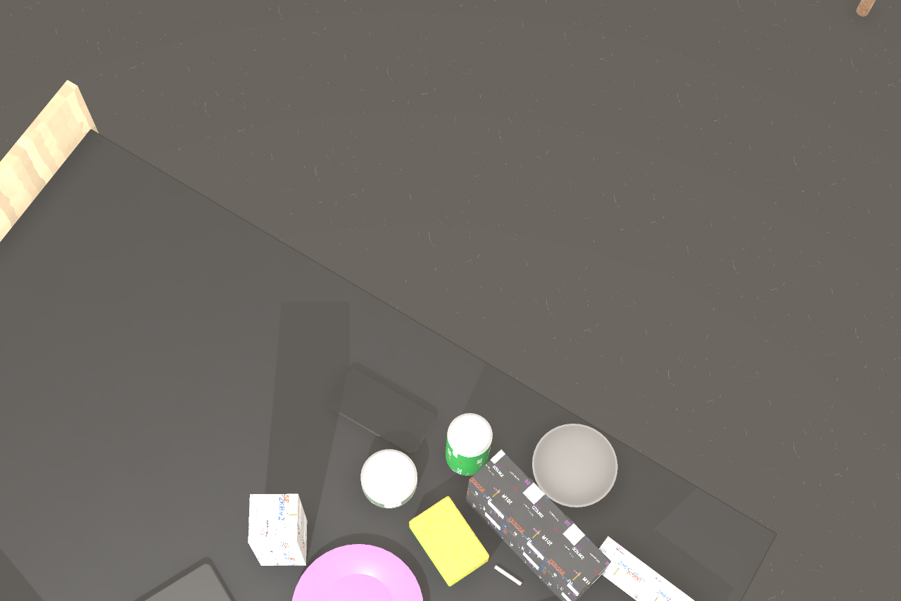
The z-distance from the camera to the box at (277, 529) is 6.3 ft.
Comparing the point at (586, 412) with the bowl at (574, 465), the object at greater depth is the point at (586, 412).
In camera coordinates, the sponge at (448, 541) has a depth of 6.8 ft.
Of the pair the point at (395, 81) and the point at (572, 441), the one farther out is the point at (395, 81).
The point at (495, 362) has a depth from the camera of 9.6 ft.
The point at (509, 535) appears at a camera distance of 6.7 ft.
